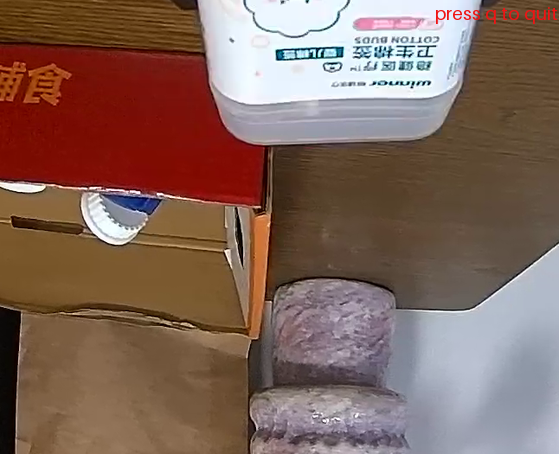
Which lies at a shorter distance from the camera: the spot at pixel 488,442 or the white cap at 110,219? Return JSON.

{"estimate": "white cap at 110,219"}

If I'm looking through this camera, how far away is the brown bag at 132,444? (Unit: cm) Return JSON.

{"estimate_cm": 51.7}

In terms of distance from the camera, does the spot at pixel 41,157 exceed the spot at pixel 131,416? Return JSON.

{"estimate": false}

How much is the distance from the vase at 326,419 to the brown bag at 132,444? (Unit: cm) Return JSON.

{"estimate_cm": 16.8}

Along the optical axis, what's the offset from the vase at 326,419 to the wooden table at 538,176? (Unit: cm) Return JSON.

{"estimate_cm": -12.6}

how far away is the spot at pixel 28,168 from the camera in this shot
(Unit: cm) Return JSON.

{"estimate_cm": 23.7}

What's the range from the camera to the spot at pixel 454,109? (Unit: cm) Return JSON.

{"estimate_cm": 29.7}

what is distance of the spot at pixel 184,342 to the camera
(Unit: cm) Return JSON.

{"estimate_cm": 55.5}

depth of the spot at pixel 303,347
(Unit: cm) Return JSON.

{"estimate_cm": 52.6}

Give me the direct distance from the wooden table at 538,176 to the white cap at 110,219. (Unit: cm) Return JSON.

{"estimate_cm": 24.8}

